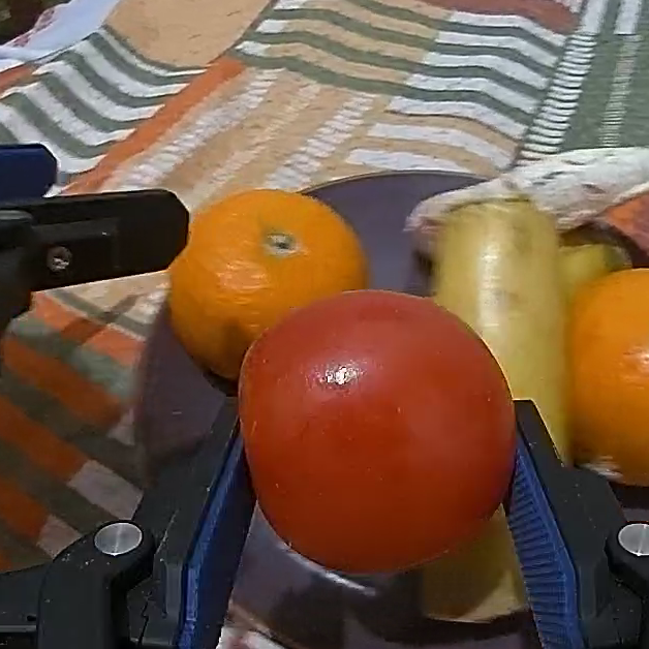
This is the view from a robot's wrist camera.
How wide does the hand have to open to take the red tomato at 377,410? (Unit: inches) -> around 1.6 in
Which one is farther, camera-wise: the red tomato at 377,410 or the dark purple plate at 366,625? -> the dark purple plate
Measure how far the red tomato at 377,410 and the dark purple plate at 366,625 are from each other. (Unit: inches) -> around 3.7 in
